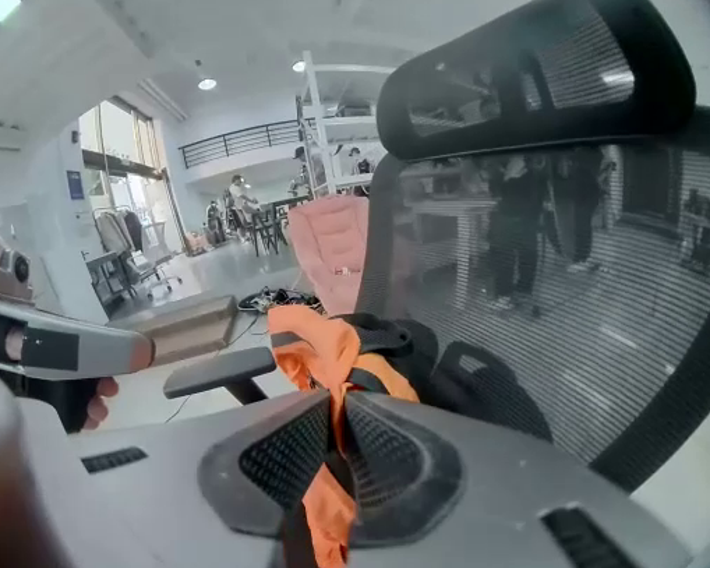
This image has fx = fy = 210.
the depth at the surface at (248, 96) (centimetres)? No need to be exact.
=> Roughly 495 cm.
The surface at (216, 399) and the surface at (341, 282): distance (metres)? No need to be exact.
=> Somewhere around 1.05 m.
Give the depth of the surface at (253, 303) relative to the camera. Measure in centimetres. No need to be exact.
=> Somewhere near 185 cm.
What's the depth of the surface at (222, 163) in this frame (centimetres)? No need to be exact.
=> Roughly 556 cm.
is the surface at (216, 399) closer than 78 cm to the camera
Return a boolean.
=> false
